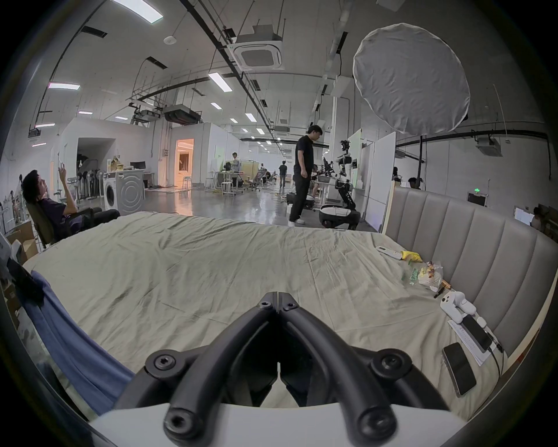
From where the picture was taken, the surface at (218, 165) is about 686.9 centimeters away.
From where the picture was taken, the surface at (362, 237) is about 92.7 centimeters away.
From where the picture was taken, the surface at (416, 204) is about 69.9 centimeters away.
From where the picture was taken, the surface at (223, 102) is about 581.4 centimeters away.
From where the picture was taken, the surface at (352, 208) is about 268.0 centimeters away.
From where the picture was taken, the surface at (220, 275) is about 48.0 centimeters away.
